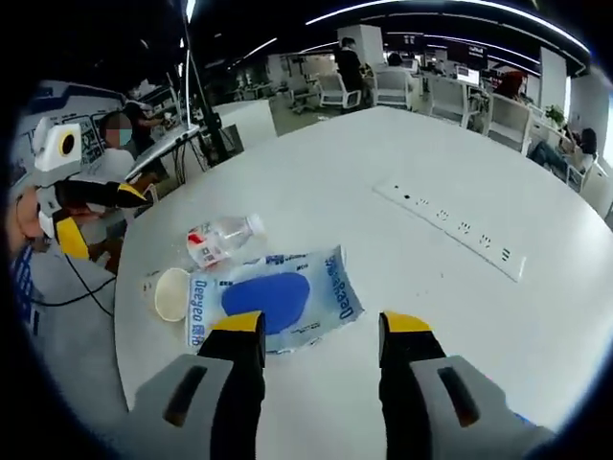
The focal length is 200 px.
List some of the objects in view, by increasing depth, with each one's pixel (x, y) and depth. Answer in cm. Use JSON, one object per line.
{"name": "white paper cup", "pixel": [170, 297], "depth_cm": 19.4}
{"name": "blue wet wipes pack", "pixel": [302, 298], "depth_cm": 21.2}
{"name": "white power strip", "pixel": [480, 241], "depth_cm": 22.9}
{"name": "clear plastic bottle", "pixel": [209, 243], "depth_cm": 24.8}
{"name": "white office chair", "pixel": [448, 98], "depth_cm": 151.3}
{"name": "white office chair", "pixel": [391, 88], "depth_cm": 212.3}
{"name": "computer monitor", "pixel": [412, 64], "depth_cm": 222.4}
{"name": "white office chair", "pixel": [332, 90], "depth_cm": 254.1}
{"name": "white office chair", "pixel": [300, 91], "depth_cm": 386.7}

